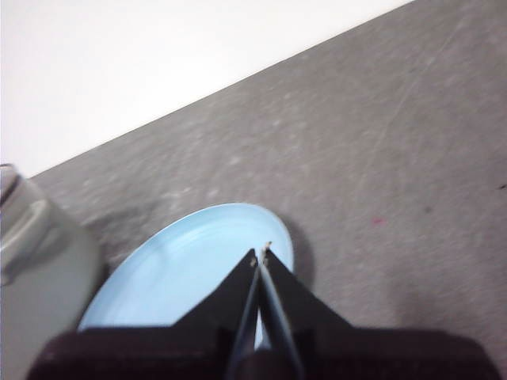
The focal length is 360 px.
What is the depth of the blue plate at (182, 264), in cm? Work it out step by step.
Actual span ≈ 19.6 cm
Opposite edges: (85, 311), (282, 223)
Span in the image = √((282 - 85)² + (311 - 223)²) = 216 px
Distance from the camera = focal length × actual span / span in the image = 360 × 19.6 / 216 = 32.7 cm
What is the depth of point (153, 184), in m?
0.55
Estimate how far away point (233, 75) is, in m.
0.77
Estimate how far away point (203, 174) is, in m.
0.49
